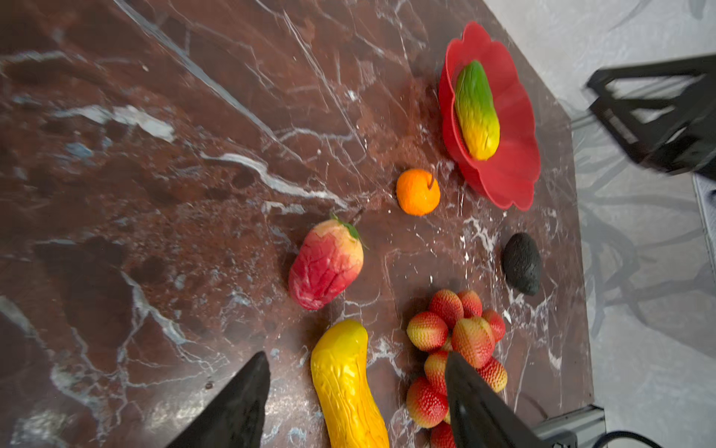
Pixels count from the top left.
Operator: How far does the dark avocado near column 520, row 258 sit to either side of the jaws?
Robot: About 25.3 cm right, I think.
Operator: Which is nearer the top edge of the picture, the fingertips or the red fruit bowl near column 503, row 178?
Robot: The red fruit bowl near column 503, row 178 is nearer the top of the picture than the fingertips.
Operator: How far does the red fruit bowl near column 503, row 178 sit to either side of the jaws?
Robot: About 24.5 cm right, I think.
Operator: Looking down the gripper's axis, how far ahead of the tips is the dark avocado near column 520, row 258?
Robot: The dark avocado near column 520, row 258 is 25.3 cm ahead.
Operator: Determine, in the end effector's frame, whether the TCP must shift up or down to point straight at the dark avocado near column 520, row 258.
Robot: You'd move down.
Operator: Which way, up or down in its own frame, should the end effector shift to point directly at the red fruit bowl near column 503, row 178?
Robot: It's down in the gripper's frame.
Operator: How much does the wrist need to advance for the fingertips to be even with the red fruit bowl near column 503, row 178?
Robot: That'd be 33.4 cm.
